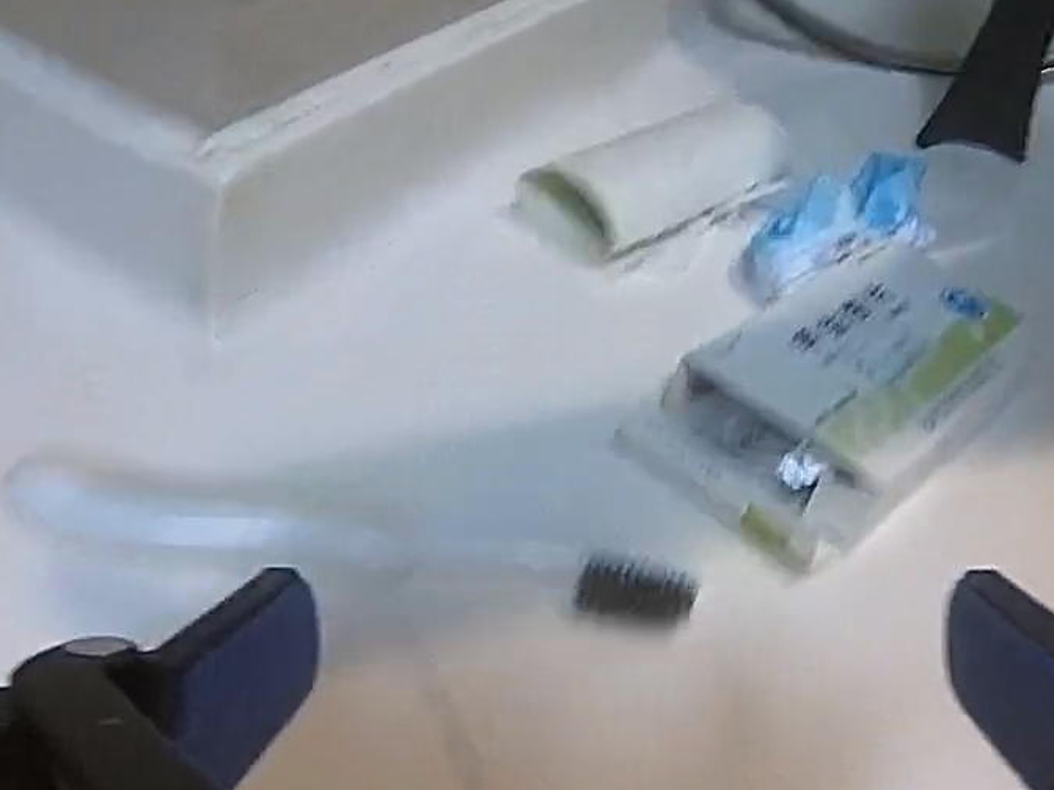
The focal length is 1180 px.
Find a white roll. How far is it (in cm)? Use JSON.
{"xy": [658, 181], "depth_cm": 41.8}
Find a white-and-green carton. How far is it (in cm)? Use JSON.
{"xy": [831, 393], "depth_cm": 33.1}
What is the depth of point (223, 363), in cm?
32.9
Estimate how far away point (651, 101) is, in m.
0.52
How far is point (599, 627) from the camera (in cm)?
28.0
